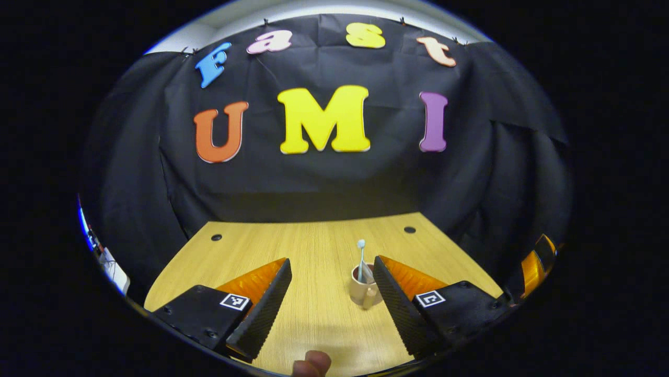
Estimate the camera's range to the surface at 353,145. about 18.9 in
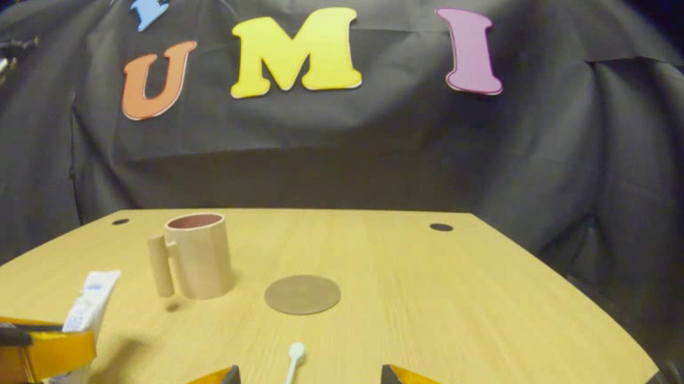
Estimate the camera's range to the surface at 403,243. about 18.6 in
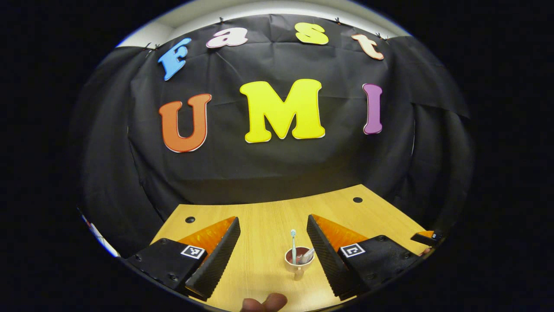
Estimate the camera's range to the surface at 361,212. about 19.3 in
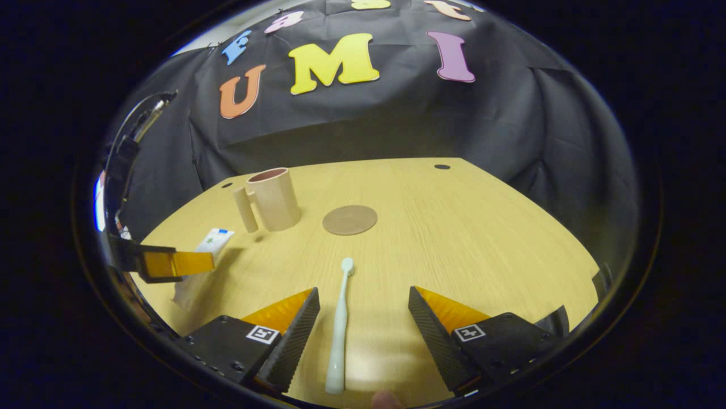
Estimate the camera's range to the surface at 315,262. about 8.3 in
